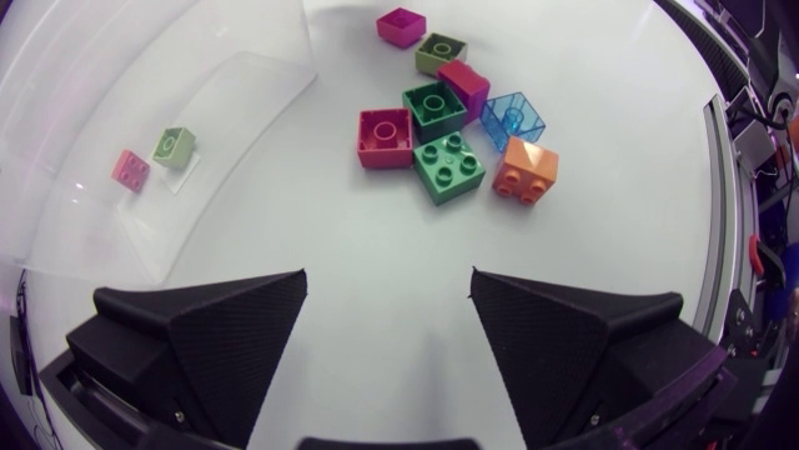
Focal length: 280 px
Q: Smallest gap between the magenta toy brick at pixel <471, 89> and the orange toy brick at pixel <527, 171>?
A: 3.6 centimetres
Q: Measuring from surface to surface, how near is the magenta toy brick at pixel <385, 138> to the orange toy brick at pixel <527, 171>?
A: 4.9 centimetres
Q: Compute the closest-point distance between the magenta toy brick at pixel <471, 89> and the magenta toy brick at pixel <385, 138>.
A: 3.1 centimetres
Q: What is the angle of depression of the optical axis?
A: 72 deg
